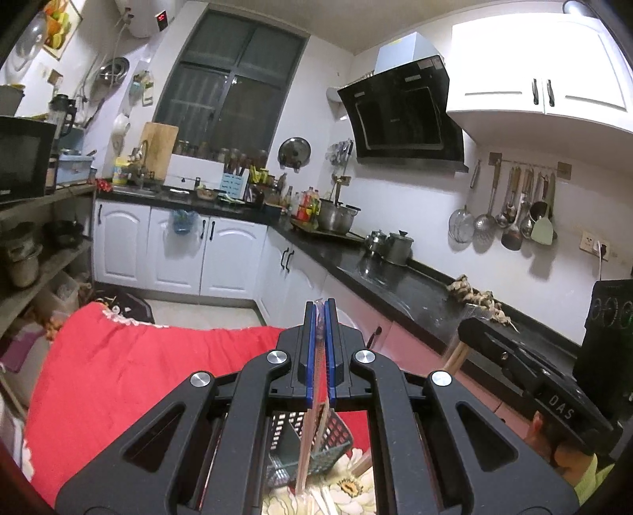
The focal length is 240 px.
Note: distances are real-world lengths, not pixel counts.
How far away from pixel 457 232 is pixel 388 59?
1105mm

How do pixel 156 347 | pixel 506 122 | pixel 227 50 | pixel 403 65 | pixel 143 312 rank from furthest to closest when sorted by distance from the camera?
pixel 227 50
pixel 143 312
pixel 403 65
pixel 506 122
pixel 156 347

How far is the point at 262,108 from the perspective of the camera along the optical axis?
196.3 centimetres

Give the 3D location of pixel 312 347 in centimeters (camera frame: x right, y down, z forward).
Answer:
(-0.1, 3.4, 8.3)

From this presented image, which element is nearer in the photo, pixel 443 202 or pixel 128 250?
pixel 443 202

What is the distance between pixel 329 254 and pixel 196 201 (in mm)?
1072

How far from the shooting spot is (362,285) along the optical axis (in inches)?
29.62

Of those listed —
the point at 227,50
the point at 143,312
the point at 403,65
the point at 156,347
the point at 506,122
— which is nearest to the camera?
the point at 156,347

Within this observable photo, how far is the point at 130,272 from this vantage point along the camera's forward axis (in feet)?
4.30

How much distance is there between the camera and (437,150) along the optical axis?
104.5 cm

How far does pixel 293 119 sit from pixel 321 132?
0.995 ft

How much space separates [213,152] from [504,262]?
219.2cm

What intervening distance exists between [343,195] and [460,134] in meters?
1.15

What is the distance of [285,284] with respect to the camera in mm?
1326

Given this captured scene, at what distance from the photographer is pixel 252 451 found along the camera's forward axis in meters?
0.04

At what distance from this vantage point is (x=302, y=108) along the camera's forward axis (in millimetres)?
2022

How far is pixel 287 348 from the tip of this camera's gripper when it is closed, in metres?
0.05

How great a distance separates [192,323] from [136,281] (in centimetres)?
51.5

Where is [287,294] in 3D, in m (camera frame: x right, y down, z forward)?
(-0.155, 0.227, 1.298)

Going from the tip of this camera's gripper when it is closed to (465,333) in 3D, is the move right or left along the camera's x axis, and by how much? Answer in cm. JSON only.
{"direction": "right", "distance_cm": 9.9}

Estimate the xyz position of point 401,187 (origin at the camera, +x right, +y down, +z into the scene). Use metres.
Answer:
(0.522, -0.392, 1.391)

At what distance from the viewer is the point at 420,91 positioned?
93.3cm

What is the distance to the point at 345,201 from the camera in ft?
6.20

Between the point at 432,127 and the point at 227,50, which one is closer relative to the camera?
the point at 432,127

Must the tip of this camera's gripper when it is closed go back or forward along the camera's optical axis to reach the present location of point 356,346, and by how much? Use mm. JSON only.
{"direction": "back", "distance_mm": 45}

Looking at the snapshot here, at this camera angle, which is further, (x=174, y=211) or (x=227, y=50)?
(x=227, y=50)

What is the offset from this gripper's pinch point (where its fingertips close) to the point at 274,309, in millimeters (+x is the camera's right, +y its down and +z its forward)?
(-248, 311, 1295)
